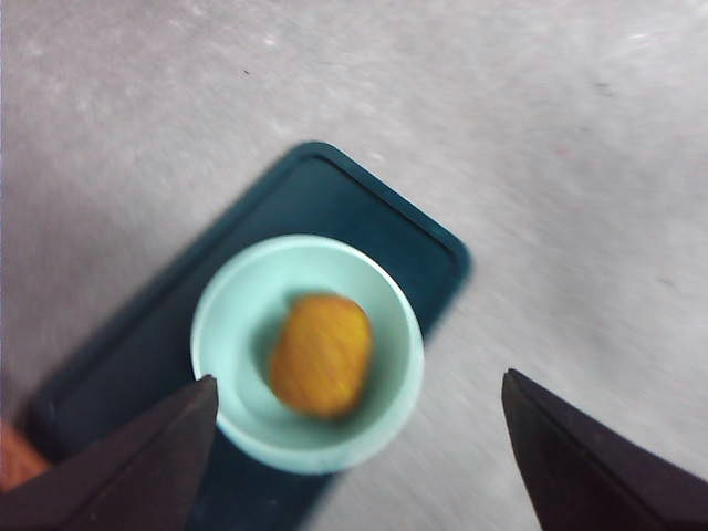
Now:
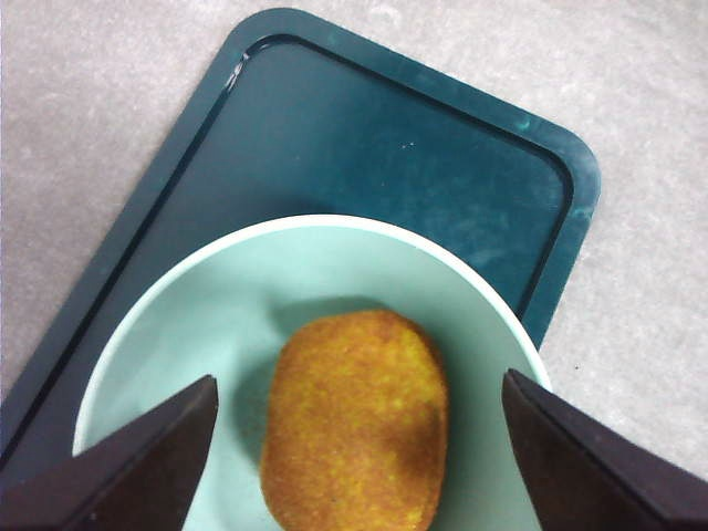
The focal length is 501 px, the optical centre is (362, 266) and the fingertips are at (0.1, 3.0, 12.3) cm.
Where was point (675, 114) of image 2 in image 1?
[521, 246]
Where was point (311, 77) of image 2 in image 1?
[331, 180]
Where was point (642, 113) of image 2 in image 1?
[503, 241]
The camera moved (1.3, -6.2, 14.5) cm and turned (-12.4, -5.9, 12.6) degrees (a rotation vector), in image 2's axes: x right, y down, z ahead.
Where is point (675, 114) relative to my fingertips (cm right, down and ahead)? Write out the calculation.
Match in image 1: (521, 246)
Lens distortion: small
With the camera's turn undone = (521, 246) rotated by (12.4, 5.9, -12.6) degrees = (566, 89)
Parallax in x = 566 - 675 = -109 px
Pixels from centre = 566 - 362 = 204 px
Depth = (focal length * move right - pixels from centre * move ahead) / parallax = (501 * 1.3 - 204 * 14.5) / (-109) = (651.3 - 2958) / (-109) = -2306.7 / (-109) = 21.2 cm
Right of the camera = (x - centre x) * depth / focal length = (675 - 362) * 21.2 / 501 = 13.2 cm
Down from the camera = (y - centre y) * depth / focal length = (114 - 266) * 21.2 / 501 = -6.4 cm
From the fingertips = (right, down, depth) - fingertips = (13.2, -6.4, 21.2) - (0.1, 3.0, 12.3) = (13.1, -9.4, 8.9) cm
If I closed now, would that point be between the fingertips? no
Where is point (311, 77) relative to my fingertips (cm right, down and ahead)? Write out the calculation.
Match in image 1: (331, 180)
Lens distortion: small
With the camera's turn undone = (331, 180) rotated by (12.4, 5.9, -12.6) degrees = (351, 67)
Parallax in x = 351 - 311 = 40 px
Pixels from centre = 351 - 362 = -11 px
Depth = (focal length * move right - pixels from centre * move ahead) / parallax = (501 * 1.3 - (-11) * 14.5) / 40 = (651.3 - (-159.5)) / 40 = 810.8 / 40 = 20.3 cm
Right of the camera = (x - centre x) * depth / focal length = (311 - 362) * 20.3 / 501 = -2.1 cm
Down from the camera = (y - centre y) * depth / focal length = (77 - 266) * 20.3 / 501 = -7.7 cm
From the fingertips = (right, down, depth) - fingertips = (-2.1, -7.7, 20.3) - (0.1, 3.0, 12.3) = (-2.2, -10.7, 8.0) cm
If I closed now, would that point be between the fingertips? no
